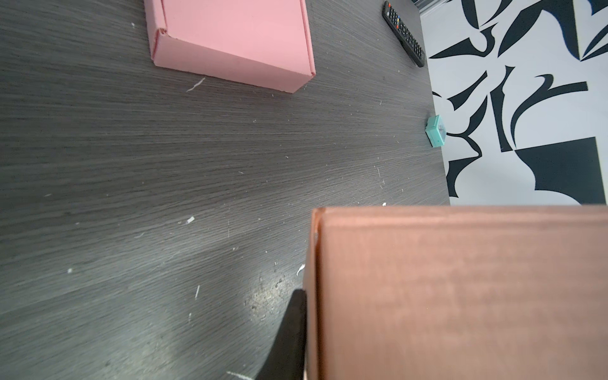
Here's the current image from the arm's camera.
Query: The wall at (500, 176): more than 10 inches from the lens or not? (yes/no)
Result: Yes
Query: Give the depth of pixel (70, 266) relative to the camera.
Result: Approx. 5.4 inches
Query: Please tell me the depth of pixel (516, 167) as seen from the camera.
Result: Approx. 23.0 inches
Query: Which is the more distant of pixel (523, 245) and pixel (221, 213)?
Result: Pixel (221, 213)
